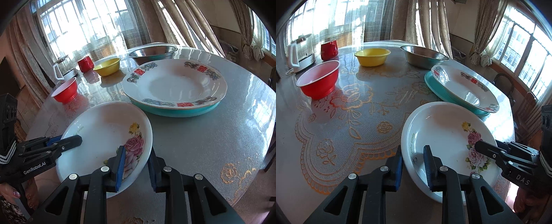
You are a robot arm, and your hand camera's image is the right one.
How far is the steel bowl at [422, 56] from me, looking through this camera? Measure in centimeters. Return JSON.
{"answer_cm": 26.2}
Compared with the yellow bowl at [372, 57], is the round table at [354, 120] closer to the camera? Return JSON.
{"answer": true}
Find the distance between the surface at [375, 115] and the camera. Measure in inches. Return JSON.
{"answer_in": 6.4}
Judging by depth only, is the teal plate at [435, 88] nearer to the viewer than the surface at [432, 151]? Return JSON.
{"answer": false}
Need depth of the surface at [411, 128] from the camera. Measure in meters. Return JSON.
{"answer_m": 0.126}
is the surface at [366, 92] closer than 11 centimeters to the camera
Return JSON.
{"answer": false}
